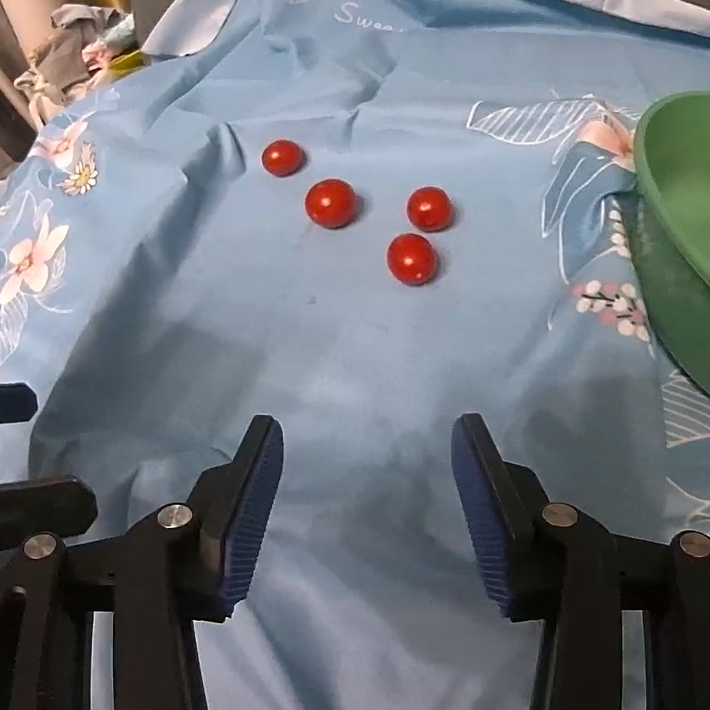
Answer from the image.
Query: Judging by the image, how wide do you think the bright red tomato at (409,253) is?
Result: 2.6 centimetres or so.
